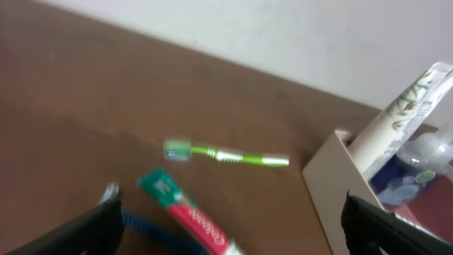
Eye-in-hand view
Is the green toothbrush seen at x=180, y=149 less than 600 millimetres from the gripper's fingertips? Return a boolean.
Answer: True
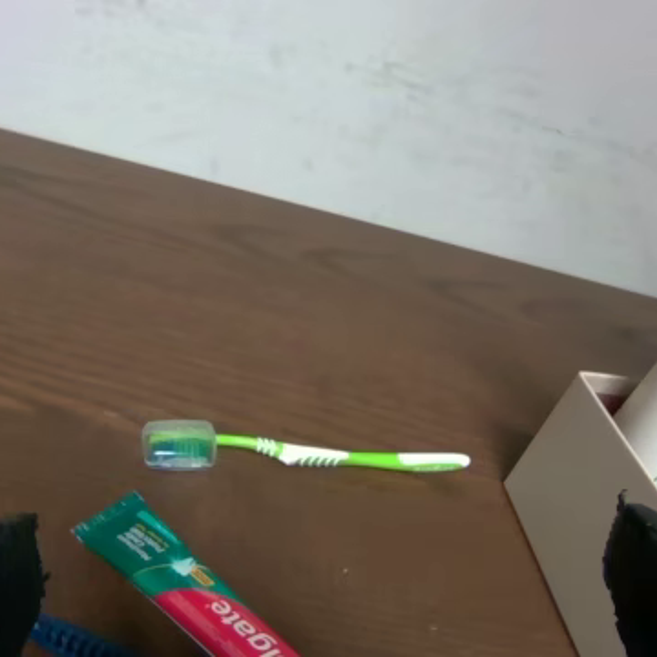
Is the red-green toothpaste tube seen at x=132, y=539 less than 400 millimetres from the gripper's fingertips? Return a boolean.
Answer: True
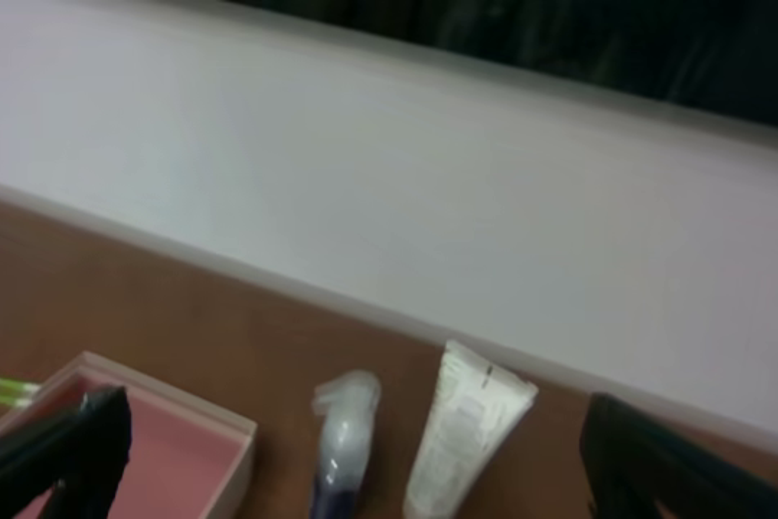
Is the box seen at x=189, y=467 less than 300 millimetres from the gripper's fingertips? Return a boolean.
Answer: False
